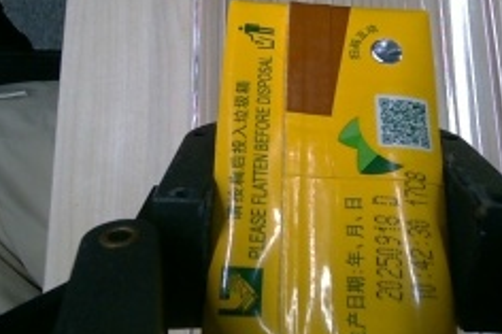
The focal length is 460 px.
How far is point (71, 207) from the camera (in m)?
0.235
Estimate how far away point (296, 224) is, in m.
0.078
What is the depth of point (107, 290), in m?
0.057
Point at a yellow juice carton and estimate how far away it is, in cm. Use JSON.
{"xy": [328, 294], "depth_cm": 7.5}
